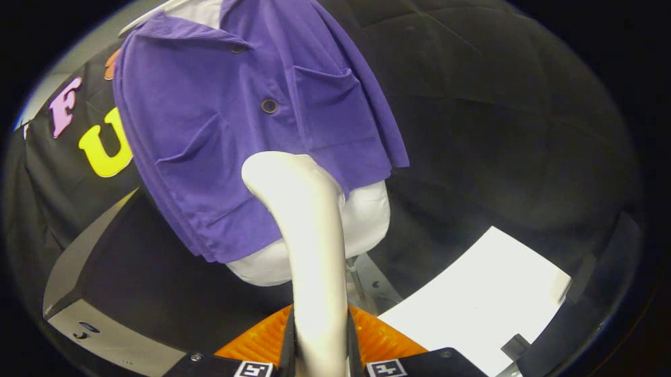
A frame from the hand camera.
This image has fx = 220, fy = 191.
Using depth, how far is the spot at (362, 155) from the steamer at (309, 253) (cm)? Around 25.7 cm, point to point.
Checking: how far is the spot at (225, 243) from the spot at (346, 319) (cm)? It's about 27.9 cm.
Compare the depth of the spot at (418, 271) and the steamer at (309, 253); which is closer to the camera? The steamer at (309, 253) is nearer the lens.
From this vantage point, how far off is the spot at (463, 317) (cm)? It's about 38.1 cm away.
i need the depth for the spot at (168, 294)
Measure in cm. 26.9 cm or so.
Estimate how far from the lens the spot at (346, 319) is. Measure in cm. The depth is 10.6 cm.
